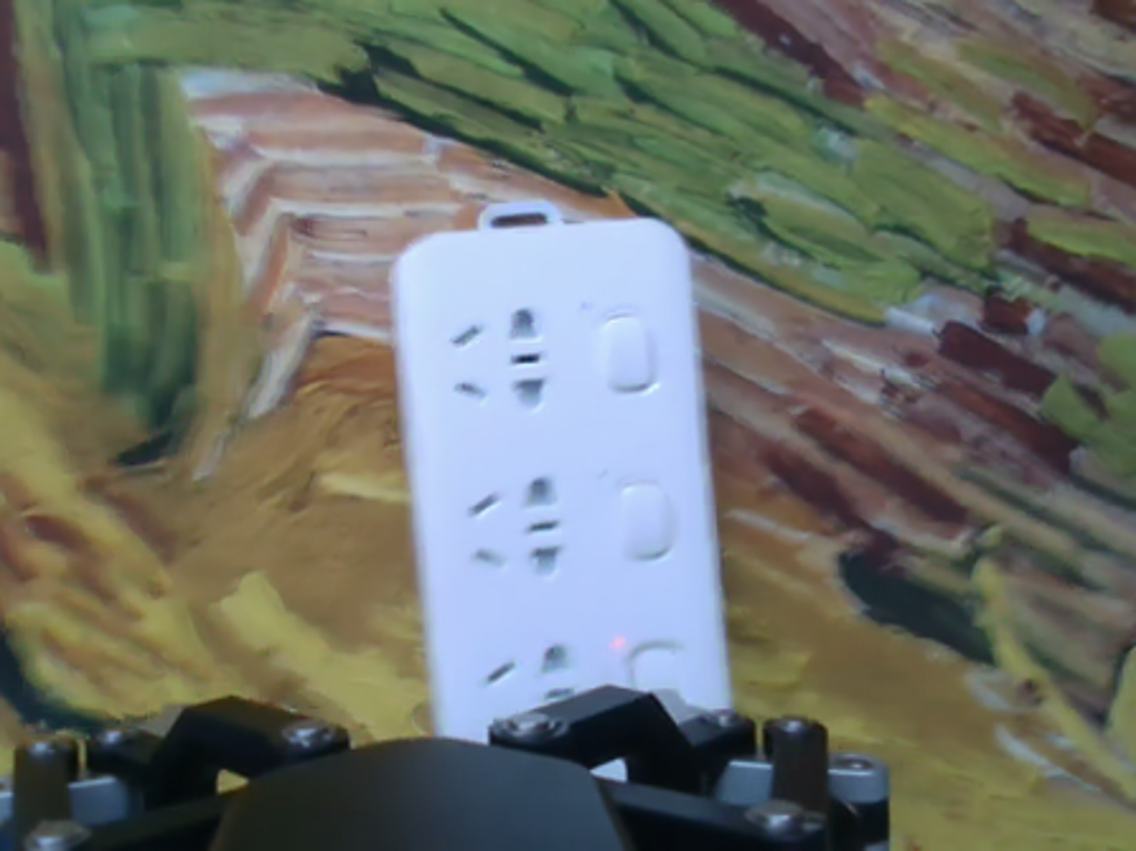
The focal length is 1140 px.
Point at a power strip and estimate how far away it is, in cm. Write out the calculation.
Pixel: (552, 420)
Opposite edges: (410, 480), (704, 450)
Size in pixels = √((704 - 410)² + (480 - 450)²) = 296 px
Real size ≈ 7.2 cm
Distance from the camera = focal length × real size / size in pixels = 1140 × 7.2 / 296 = 27.7 cm
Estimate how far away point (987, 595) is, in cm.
32.2
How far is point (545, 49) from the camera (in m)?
0.302
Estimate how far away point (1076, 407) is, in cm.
32.3
